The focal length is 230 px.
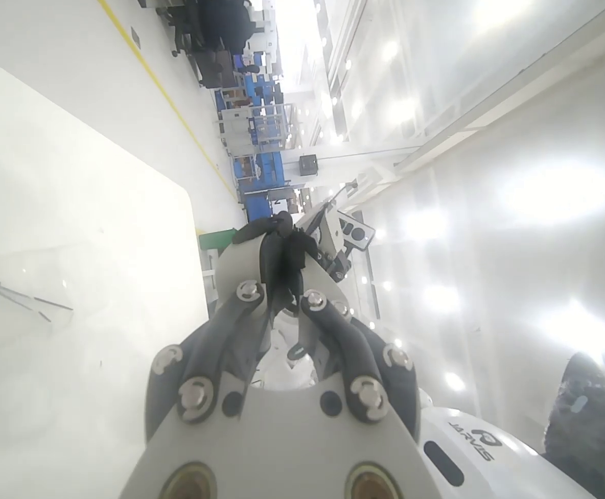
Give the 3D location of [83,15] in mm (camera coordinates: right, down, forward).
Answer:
(-1311, -1396, 1221)

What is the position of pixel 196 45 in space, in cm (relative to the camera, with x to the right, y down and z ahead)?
(-138.5, -265.5, 277.5)

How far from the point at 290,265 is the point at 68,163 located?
1.379ft

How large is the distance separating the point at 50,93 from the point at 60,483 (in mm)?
1548

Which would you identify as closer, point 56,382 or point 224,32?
point 56,382

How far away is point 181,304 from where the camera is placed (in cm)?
61.9

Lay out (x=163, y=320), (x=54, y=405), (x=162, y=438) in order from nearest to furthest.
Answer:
(x=162, y=438) < (x=54, y=405) < (x=163, y=320)

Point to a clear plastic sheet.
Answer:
[50,270]

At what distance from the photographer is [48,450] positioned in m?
0.240

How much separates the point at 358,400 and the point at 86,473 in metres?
0.438

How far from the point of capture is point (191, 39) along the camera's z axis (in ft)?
8.799

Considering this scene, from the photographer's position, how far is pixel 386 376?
7.3 cm

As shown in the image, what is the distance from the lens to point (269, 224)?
0.126 meters

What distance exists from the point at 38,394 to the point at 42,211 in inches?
8.40

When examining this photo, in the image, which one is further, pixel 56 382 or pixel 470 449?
pixel 470 449

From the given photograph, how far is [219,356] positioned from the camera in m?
0.070

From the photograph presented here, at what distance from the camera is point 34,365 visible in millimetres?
235

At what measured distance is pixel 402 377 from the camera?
0.073 metres
